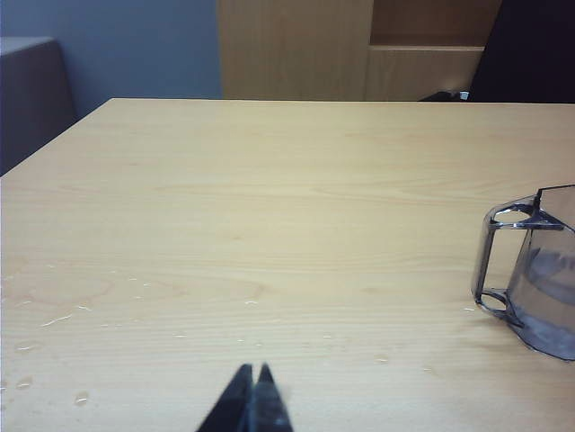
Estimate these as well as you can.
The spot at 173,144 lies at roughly 0.649 m from the camera.
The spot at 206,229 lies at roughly 0.430 m from the camera.
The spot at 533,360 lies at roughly 0.289 m from the camera.
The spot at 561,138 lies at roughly 0.687 m from the camera.
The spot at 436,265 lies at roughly 0.381 m from the camera.
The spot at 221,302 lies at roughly 0.335 m from the camera.
